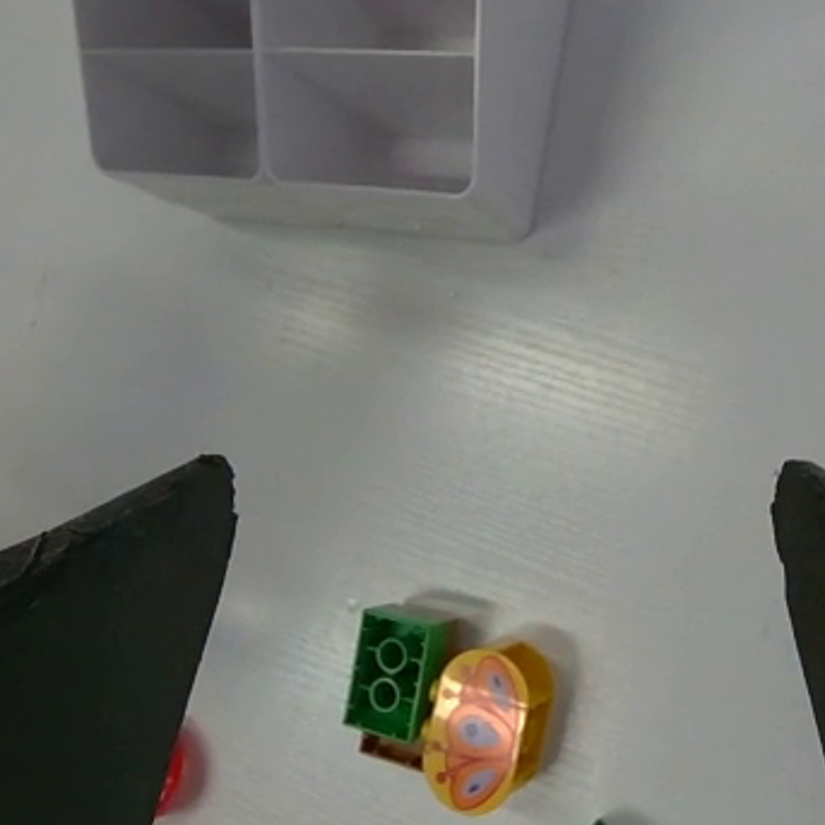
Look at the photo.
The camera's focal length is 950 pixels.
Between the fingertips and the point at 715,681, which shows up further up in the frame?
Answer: The fingertips
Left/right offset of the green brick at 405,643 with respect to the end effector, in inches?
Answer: Left 1.9 inches
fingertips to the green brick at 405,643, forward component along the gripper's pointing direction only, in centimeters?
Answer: Approx. 7.6 centimeters
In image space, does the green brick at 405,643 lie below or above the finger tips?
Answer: Below
